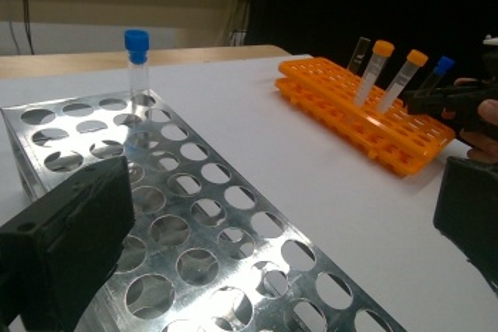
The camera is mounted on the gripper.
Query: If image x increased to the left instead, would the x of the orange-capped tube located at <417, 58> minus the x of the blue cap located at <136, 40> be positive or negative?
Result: Negative
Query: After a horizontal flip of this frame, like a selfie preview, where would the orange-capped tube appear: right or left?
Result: Left
